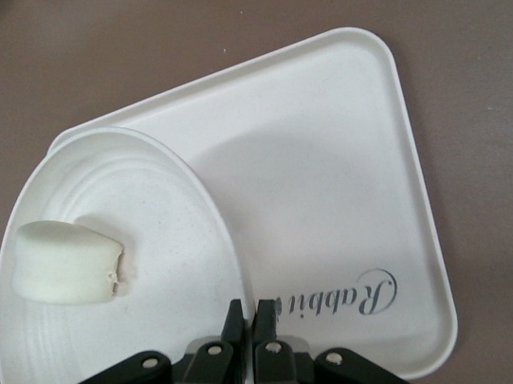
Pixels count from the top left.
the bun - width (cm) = 5.1
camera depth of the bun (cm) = 17.6
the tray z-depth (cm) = 24.1
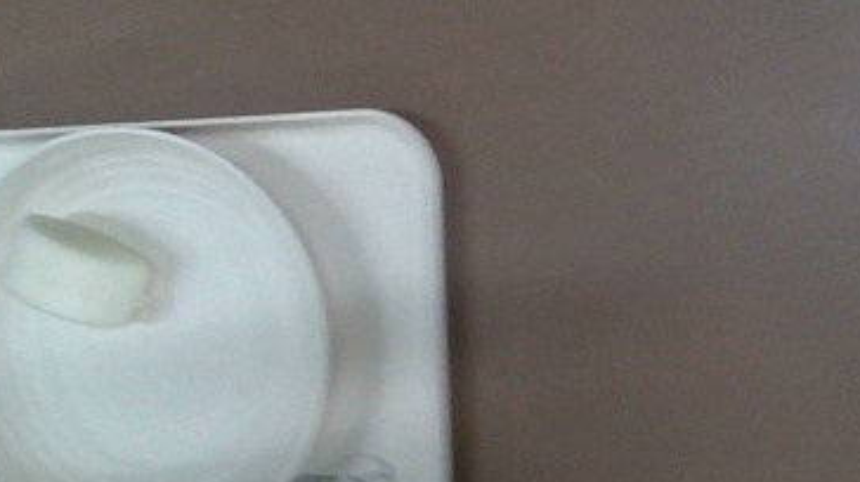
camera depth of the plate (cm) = 43.2
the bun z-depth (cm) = 40.3
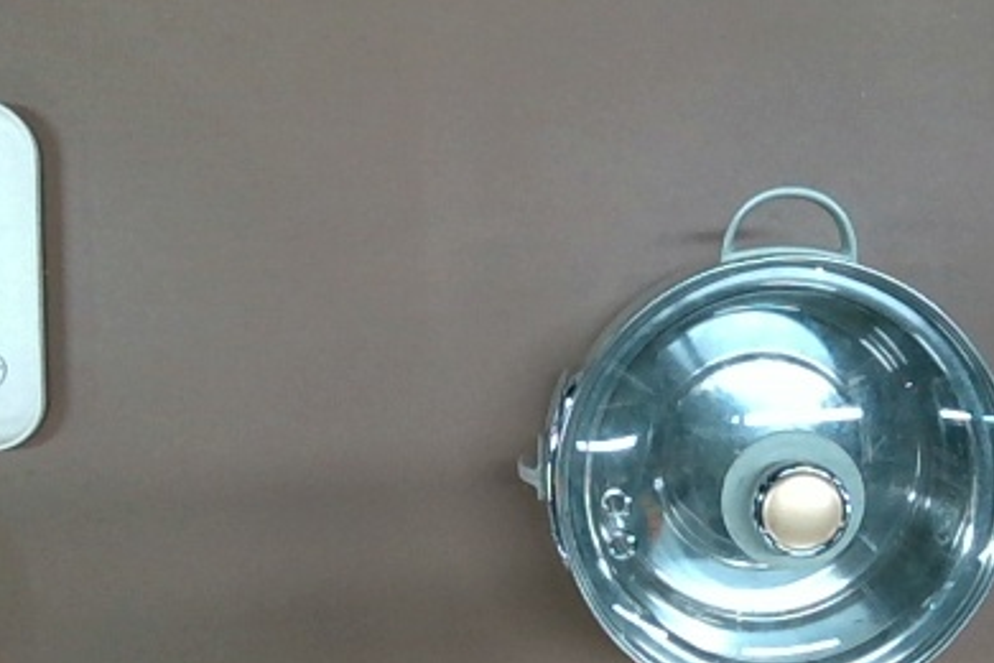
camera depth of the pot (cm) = 45.9
